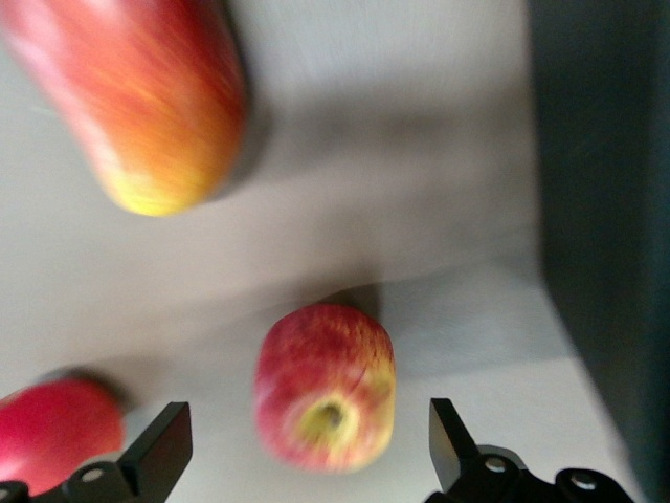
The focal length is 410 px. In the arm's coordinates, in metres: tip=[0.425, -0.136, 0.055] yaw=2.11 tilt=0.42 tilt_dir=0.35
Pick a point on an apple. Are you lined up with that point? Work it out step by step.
Apple: pixel (325, 386)
Spot straight below the gripper: (314, 398)
Error right in the image ≈ 0.004 m
Error up in the image ≈ 0.005 m
Image right, in the arm's axes = (cos(yaw), sin(yaw)) = (cos(2.11), sin(2.11)) = (-0.513, 0.858)
Image up, in the arm's axes = (-sin(yaw), cos(yaw)) = (-0.858, -0.513)
Move = error right × image right + error up × image up = 0.004 × (-0.513, 0.858) + 0.005 × (-0.858, -0.513) = (-0.006, 0.001) m
Goal = tip + move = (0.425, -0.136) + (-0.006, 0.001) = (0.419, -0.135) m
Distance to move = √((-0.006)² + 0.001²) = 0.006 m
Lined up (within 0.02 m)? 0.006 < 0.02, so yes
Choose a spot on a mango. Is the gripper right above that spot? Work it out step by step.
Mango: pixel (136, 100)
Spot straight below the gripper: (314, 398)
Error right in the image ≈ -0.049 m
Error up in the image ≈ 0.118 m
Image right, in the arm's axes = (cos(yaw), sin(yaw)) = (cos(2.11), sin(2.11)) = (-0.513, 0.858)
Image up, in the arm's axes = (-sin(yaw), cos(yaw)) = (-0.858, -0.513)
Move = error right × image right + error up × image up = -0.049 × (-0.513, 0.858) + 0.118 × (-0.858, -0.513) = (-0.076, -0.103) m
Goal = tip + move = (0.425, -0.136) + (-0.076, -0.103) = (0.349, -0.239) m
Distance to move = √((-0.076)² + (-0.103)²) = 0.128 m
Lined up (within 0.02 m)? 0.128 ≥ 0.02, so no
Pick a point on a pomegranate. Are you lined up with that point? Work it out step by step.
Pomegranate: pixel (58, 430)
Spot straight below the gripper: (314, 398)
Error right in the image ≈ -0.142 m
Error up in the image ≈ -0.048 m
Image right, in the arm's axes = (cos(yaw), sin(yaw)) = (cos(2.11), sin(2.11)) = (-0.513, 0.858)
Image up, in the arm's axes = (-sin(yaw), cos(yaw)) = (-0.858, -0.513)
Move = error right × image right + error up × image up = -0.142 × (-0.513, 0.858) + (-0.048) × (-0.858, -0.513) = (0.114, -0.097) m
Goal = tip + move = (0.425, -0.136) + (0.114, -0.097) = (0.539, -0.233) m
Distance to move = √(0.114² + (-0.097)²) = 0.150 m
Lined up (within 0.02 m)? 0.150 ≥ 0.02, so no
